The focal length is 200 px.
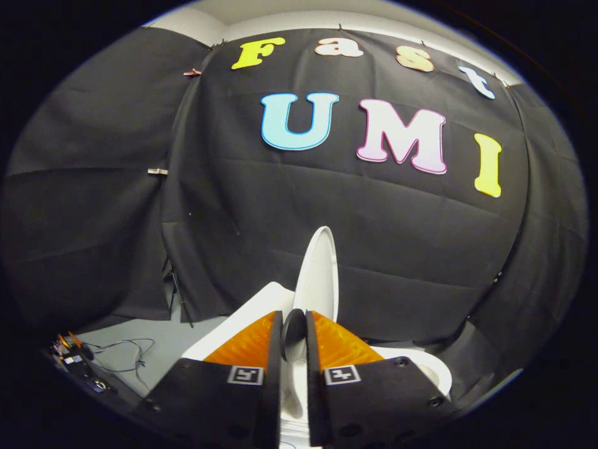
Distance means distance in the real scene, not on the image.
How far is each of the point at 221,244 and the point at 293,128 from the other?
67.1cm

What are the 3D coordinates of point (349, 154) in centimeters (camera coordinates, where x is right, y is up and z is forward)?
(17.6, 28.3, 66.5)

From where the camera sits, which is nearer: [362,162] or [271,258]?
[362,162]

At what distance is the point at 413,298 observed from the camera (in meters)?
0.683

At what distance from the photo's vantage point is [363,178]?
0.665m

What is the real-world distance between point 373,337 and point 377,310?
186 mm

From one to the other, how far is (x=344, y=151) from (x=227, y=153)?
486 mm

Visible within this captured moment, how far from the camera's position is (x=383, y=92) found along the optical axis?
23.12 inches

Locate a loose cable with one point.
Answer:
[132, 355]

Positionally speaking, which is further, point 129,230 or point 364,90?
point 129,230

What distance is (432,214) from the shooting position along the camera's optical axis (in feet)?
2.012

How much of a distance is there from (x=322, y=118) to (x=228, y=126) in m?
0.414

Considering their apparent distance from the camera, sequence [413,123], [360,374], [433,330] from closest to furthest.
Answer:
[360,374]
[413,123]
[433,330]

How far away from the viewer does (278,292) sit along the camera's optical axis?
1.493 feet

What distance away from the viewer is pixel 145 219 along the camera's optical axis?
879 mm

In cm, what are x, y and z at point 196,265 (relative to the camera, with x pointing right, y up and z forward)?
(-59.1, -26.5, 105.1)

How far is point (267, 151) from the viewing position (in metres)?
0.746

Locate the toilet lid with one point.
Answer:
[319, 274]

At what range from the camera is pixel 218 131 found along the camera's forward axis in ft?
2.602
